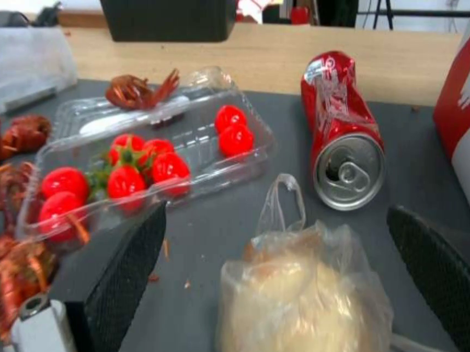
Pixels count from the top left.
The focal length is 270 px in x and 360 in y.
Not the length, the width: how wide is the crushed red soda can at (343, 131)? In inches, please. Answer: Probably around 2.0 in.
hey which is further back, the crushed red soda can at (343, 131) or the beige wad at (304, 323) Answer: It would be the crushed red soda can.
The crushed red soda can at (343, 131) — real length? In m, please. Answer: 0.143 m or so.
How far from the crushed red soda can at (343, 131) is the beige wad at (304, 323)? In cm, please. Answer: Looks like 12.1 cm.
